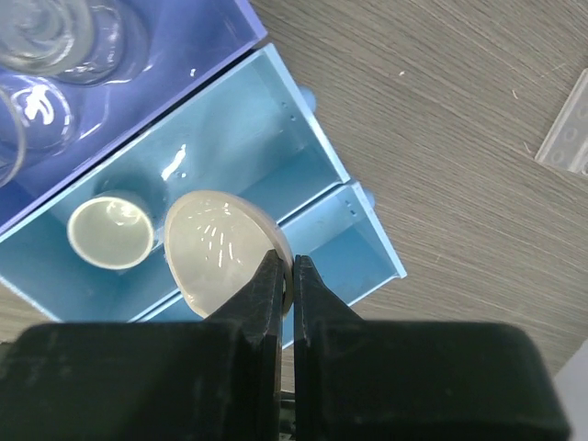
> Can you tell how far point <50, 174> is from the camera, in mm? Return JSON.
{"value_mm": 222}
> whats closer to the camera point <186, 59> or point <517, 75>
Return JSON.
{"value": "point <186, 59>"}
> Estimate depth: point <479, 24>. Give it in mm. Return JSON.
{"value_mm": 242}
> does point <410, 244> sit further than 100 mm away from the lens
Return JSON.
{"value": true}
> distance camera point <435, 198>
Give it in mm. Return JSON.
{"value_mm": 291}
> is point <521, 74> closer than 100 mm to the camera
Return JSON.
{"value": false}
